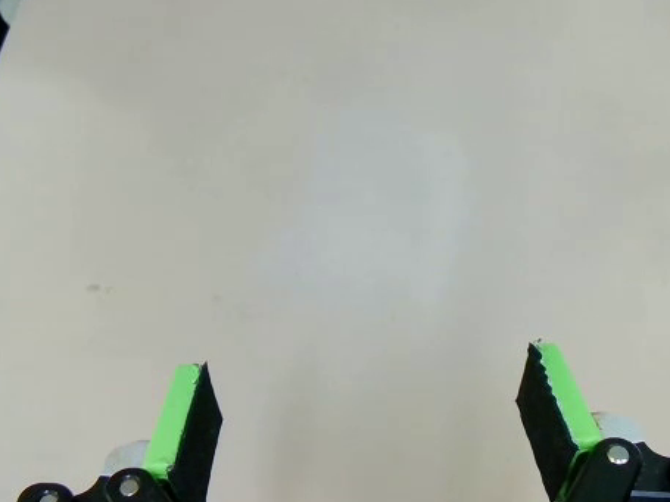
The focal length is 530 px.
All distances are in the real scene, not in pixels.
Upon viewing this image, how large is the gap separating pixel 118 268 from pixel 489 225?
0.25 meters

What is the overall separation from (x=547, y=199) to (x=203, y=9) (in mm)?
289

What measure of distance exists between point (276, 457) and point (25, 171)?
0.29 m

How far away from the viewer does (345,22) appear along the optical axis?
360 millimetres

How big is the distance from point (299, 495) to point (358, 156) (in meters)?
0.22

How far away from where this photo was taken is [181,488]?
0.10 meters

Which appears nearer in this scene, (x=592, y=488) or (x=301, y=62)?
(x=592, y=488)

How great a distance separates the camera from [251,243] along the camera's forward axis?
34.5cm

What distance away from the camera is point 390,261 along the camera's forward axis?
333 mm

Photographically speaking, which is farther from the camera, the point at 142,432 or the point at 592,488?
the point at 142,432

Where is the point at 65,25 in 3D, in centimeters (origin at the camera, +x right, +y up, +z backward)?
(-23.4, 19.3, -39.4)

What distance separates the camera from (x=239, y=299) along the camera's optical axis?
0.34 m

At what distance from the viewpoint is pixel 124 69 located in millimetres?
378

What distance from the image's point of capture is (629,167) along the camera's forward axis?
1.055 feet

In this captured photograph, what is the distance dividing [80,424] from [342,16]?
35.1 cm

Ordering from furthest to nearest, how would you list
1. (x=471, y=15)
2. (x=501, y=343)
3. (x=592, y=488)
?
(x=471, y=15), (x=501, y=343), (x=592, y=488)

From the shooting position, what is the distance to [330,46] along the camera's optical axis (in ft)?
1.18

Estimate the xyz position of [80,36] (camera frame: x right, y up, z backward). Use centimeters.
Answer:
(-21.5, 17.9, -38.9)

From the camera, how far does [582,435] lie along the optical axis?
9.8 cm

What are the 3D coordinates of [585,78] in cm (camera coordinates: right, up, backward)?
(17.6, 12.0, -33.4)

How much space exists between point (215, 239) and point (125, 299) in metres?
0.08

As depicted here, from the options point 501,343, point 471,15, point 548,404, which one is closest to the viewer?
point 548,404

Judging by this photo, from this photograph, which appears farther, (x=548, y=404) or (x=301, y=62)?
(x=301, y=62)
